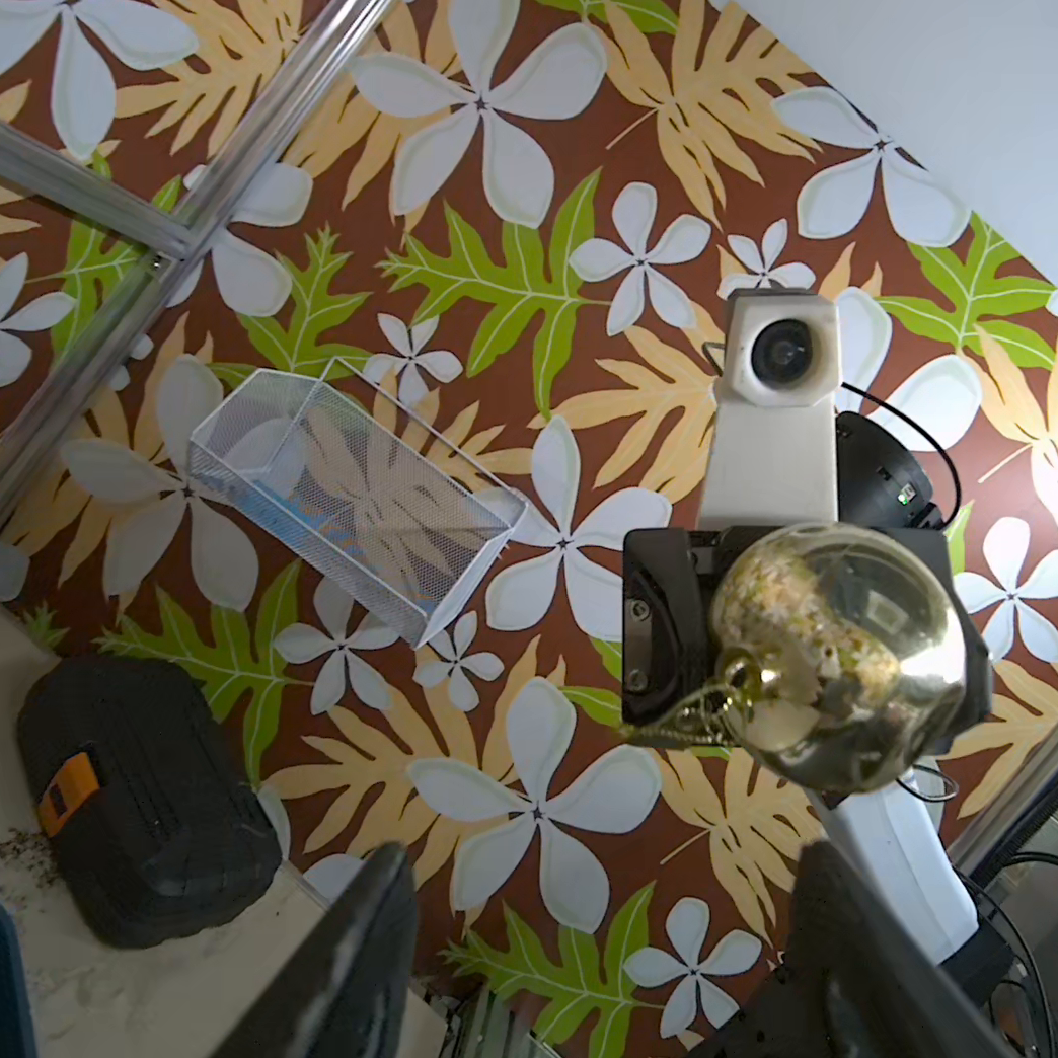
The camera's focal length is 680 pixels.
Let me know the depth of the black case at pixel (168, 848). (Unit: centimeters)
53 cm
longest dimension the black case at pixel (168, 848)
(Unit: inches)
10 in
